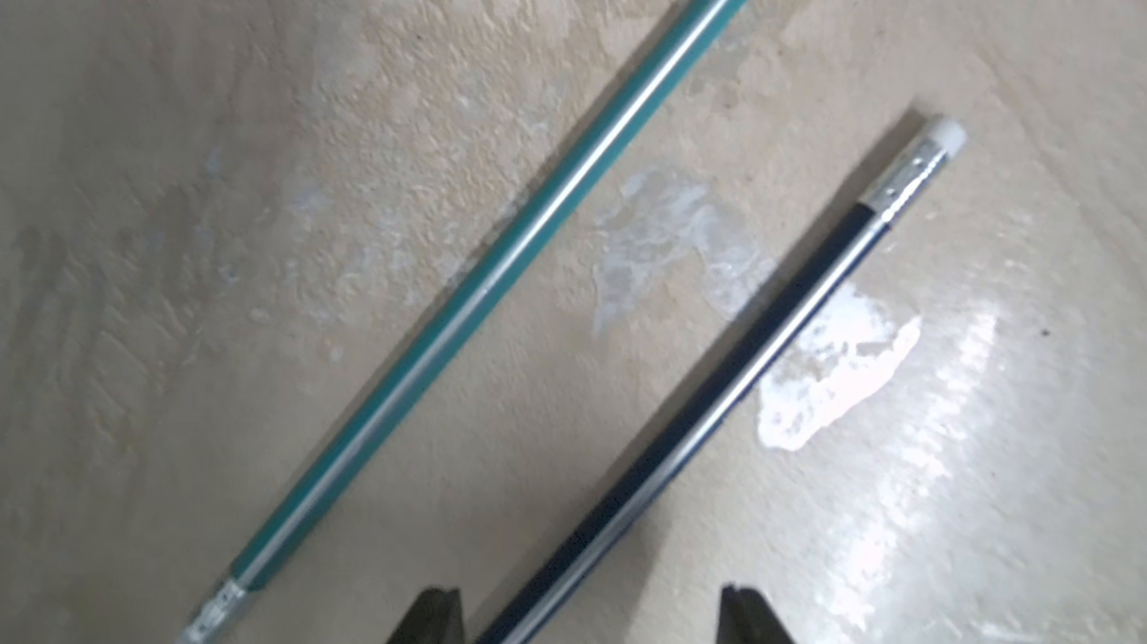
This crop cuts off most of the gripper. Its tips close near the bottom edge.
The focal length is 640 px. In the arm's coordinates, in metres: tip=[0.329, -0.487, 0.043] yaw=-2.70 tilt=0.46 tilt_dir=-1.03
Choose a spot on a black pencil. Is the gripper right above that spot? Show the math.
Black pencil: pixel (707, 418)
Spot straight below the gripper: (607, 571)
Gap right in the picture ≈ 0.018 m
Gap up in the picture ≈ 0.026 m
Picture right, in the arm's axes = (cos(yaw), sin(yaw)) = (cos(-2.70), sin(-2.70)) = (-0.904, -0.427)
Picture up, in the arm's axes = (-sin(yaw), cos(yaw)) = (0.427, -0.904)
Move = gap right × picture right + gap up × picture up = 0.018 × (-0.904, -0.427) + 0.026 × (0.427, -0.904) = (-0.005, -0.031) m
Goal = tip + move = (0.329, -0.487) + (-0.005, -0.031) = (0.324, -0.518) m
Length of the move = √((-0.005)² + (-0.031)²) = 0.031 m
Lined up (within 0.02 m)? 0.031 ≥ 0.02, so no
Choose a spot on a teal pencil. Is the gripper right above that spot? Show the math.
Teal pencil: pixel (550, 214)
Spot straight below the gripper: (607, 571)
Gap right in the picture ≈ -0.008 m
Gap up in the picture ≈ 0.058 m
Picture right, in the arm's axes = (cos(yaw), sin(yaw)) = (cos(-2.70), sin(-2.70)) = (-0.904, -0.427)
Picture up, in the arm's axes = (-sin(yaw), cos(yaw)) = (0.427, -0.904)
Move = gap right × picture right + gap up × picture up = -0.008 × (-0.904, -0.427) + 0.058 × (0.427, -0.904) = (0.032, -0.049) m
Goal = tip + move = (0.329, -0.487) + (0.032, -0.049) = (0.361, -0.536) m
Length of the move = √(0.032² + (-0.049)²) = 0.059 m
Lined up (within 0.02 m)? 0.059 ≥ 0.02, so no
